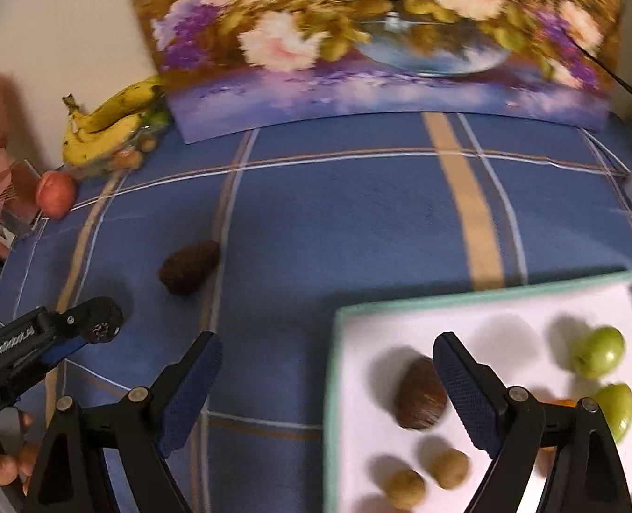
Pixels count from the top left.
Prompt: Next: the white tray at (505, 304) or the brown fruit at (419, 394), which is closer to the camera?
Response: The brown fruit.

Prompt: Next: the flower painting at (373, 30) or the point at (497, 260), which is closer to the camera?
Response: The point at (497, 260).

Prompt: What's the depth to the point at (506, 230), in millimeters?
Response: 190 millimeters.

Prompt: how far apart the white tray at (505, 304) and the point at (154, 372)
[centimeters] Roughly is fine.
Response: 27 centimeters.

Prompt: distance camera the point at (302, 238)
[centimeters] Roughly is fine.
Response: 22 centimeters.

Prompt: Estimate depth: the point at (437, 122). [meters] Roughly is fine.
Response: 0.26 meters.

